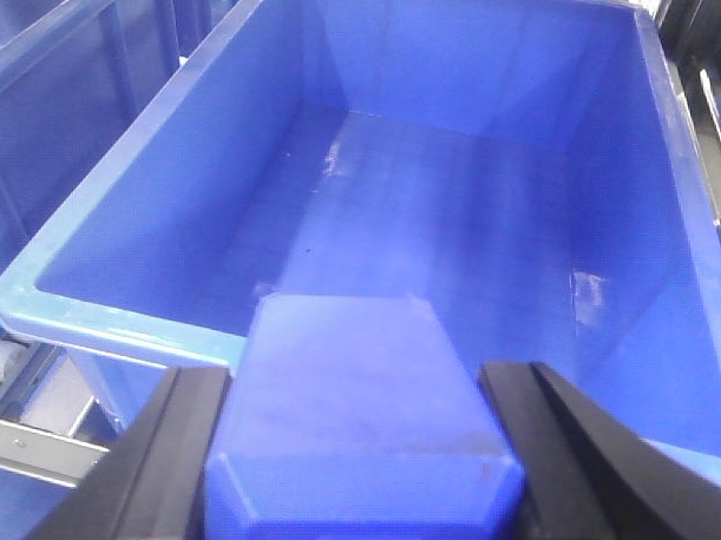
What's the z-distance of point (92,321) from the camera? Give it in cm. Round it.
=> Maybe 26 centimetres.
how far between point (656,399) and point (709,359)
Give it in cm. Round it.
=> Close to 5 centimetres.
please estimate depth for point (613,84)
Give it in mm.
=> It's 546 millimetres away.
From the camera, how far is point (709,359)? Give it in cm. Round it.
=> 29 centimetres from the camera.
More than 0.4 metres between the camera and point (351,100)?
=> Yes.
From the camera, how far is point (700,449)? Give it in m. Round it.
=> Depth: 0.28 metres.
